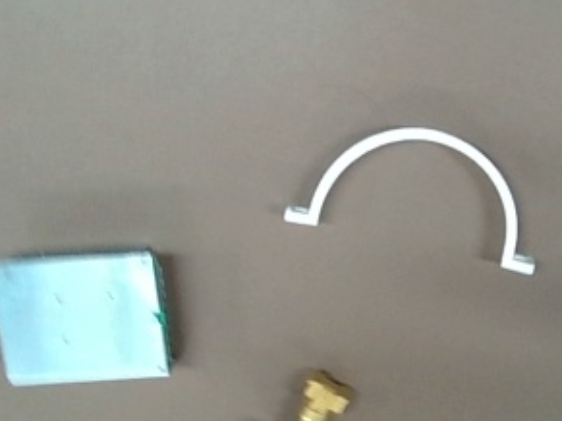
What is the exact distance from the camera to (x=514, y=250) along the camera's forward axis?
563 millimetres

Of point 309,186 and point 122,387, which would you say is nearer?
point 309,186

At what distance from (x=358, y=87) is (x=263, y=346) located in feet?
0.747

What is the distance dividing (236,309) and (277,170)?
122 millimetres

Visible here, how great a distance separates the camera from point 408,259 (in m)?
0.600

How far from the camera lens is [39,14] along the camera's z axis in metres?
0.602

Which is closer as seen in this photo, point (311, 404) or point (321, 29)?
point (321, 29)

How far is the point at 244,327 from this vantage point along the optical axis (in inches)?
24.88

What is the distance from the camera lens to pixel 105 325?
23.98 inches

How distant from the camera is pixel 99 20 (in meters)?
0.597

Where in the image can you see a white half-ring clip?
(414, 136)

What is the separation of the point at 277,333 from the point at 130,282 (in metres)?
0.125

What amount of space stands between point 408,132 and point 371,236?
94mm

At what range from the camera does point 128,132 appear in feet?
2.006

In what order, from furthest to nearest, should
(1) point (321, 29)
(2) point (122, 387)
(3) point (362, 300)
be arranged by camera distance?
1. (2) point (122, 387)
2. (3) point (362, 300)
3. (1) point (321, 29)

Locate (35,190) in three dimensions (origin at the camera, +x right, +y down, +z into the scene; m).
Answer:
(-0.195, -0.016, 0.631)

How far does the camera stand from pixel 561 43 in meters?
0.550

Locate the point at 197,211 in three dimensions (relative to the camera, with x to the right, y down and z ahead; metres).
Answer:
(-0.065, 0.001, 0.617)
